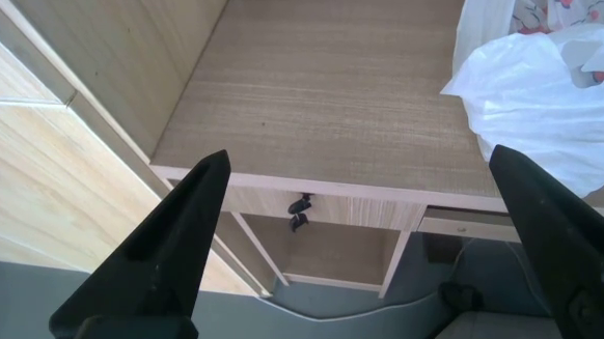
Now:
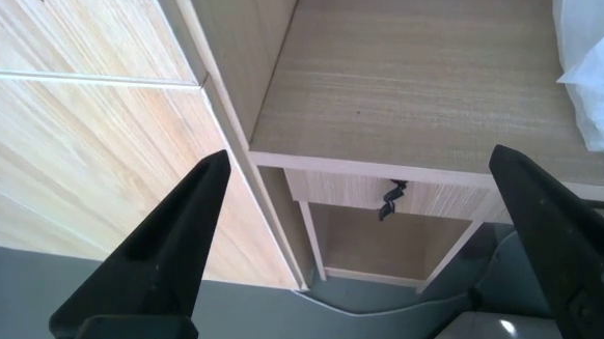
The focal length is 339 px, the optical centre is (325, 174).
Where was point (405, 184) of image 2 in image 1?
[309, 196]
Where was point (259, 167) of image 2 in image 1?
[170, 180]
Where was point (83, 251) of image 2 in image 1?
[37, 259]
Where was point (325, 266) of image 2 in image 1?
[284, 273]
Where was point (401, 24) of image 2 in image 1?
[322, 33]
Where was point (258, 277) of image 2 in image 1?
[215, 284]
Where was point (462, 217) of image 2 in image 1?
[383, 226]
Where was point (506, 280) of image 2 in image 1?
[470, 284]
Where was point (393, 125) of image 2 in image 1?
[295, 137]
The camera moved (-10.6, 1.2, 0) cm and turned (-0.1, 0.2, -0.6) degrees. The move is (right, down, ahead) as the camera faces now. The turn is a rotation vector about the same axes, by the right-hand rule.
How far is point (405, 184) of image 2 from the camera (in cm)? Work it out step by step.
Match in image 1: (309, 196)
Lens distortion: small
Without the rotation = (309, 196) rotated by (0.1, -0.2, 0.6) degrees = (308, 195)
Disparity in x = 308 − 405 = -97 px
Pixels from centre = 308 − 325 = -17 px
Depth = (focal length × move right − pixels from centre × move ahead) ÷ disparity = (339 × (-10.6) − (-17) × 0) ÷ (-97) = (-3593.4 − 0) ÷ (-97) = -3593.4 ÷ (-97) = 37.0 cm
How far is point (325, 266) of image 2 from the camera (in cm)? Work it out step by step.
Match in image 1: (284, 273)
Lens distortion: small
Without the rotation = (284, 273) rotated by (0.1, -0.2, 0.6) degrees = (282, 272)
Disparity in x = 282 − 325 = -43 px
Pixels from centre = 282 − 325 = -43 px
Depth = (focal length × move right − pixels from centre × move ahead) ÷ disparity = (339 × (-10.6) − (-43) × 0) ÷ (-43) = (-3593.4 − 0) ÷ (-43) = -3593.4 ÷ (-43) = 83.6 cm
